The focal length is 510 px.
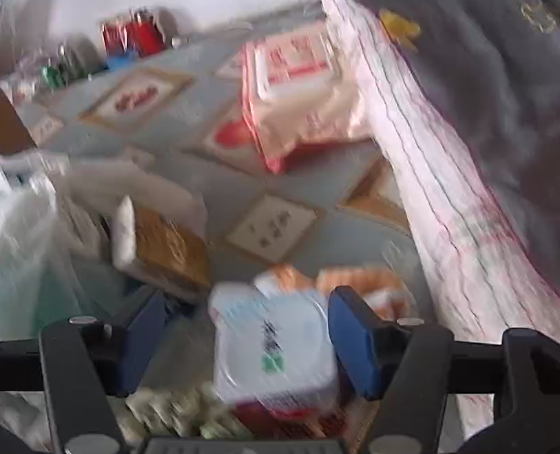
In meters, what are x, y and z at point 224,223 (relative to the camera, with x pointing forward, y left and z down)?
(0.435, 0.046, -0.003)

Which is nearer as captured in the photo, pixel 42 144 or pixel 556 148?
pixel 556 148

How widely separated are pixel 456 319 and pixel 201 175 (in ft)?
1.00

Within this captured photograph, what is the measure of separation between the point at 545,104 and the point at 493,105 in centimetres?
4.7

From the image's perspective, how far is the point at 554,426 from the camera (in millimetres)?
61

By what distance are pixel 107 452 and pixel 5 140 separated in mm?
567

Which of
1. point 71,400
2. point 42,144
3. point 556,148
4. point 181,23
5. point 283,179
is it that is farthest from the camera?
point 181,23

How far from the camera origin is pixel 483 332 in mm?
250

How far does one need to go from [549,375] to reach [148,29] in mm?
1974

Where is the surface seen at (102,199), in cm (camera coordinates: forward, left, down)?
(38.4, 13.6, -2.0)

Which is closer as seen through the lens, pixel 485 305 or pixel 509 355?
pixel 509 355

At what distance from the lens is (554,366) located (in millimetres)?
80

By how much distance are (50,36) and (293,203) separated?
1.74 meters

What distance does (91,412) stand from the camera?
0.07m

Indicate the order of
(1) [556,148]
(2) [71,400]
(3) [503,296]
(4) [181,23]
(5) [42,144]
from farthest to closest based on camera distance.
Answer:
(4) [181,23]
(5) [42,144]
(1) [556,148]
(3) [503,296]
(2) [71,400]

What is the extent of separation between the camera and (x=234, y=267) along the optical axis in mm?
394

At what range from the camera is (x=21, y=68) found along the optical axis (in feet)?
5.86

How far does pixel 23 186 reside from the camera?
1.179 ft

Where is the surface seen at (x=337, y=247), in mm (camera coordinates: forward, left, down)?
(381, -43, 15)

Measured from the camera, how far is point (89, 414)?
6.8cm

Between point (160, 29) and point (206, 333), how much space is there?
174.0 cm

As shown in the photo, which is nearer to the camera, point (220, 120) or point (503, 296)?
point (503, 296)

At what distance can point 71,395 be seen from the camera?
0.07 meters
